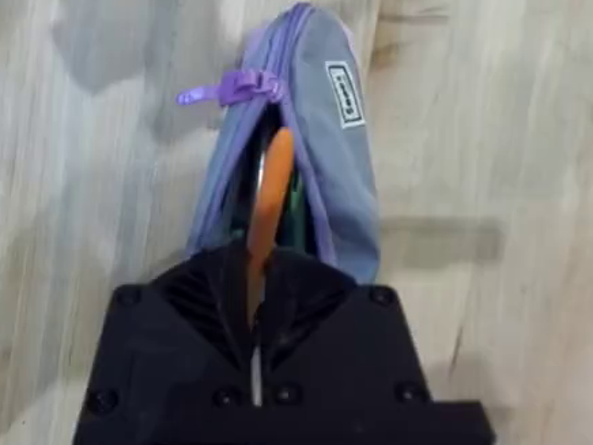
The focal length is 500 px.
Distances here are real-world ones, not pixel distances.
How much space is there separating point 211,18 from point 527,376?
1.070 feet

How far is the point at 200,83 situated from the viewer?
0.350m

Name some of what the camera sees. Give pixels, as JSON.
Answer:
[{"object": "slim orange pen", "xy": [272, 202]}]

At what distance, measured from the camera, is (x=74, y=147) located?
1.171ft

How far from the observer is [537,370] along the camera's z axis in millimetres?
346

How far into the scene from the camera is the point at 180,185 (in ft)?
1.162

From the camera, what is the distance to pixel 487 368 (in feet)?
1.139

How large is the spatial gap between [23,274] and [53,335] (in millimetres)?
52

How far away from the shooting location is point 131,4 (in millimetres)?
350

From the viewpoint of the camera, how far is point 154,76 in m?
0.352

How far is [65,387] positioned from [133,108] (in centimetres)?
21.8

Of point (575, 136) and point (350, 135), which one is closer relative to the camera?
point (350, 135)

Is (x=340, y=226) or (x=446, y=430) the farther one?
(x=340, y=226)

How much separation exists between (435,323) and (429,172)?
0.103 metres

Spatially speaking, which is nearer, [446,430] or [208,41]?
[446,430]

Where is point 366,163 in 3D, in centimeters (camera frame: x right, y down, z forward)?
(3.9, -3.3, 28.8)

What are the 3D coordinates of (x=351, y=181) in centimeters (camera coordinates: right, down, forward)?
(2.9, -2.2, 26.8)

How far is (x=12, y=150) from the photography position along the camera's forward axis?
0.359 metres
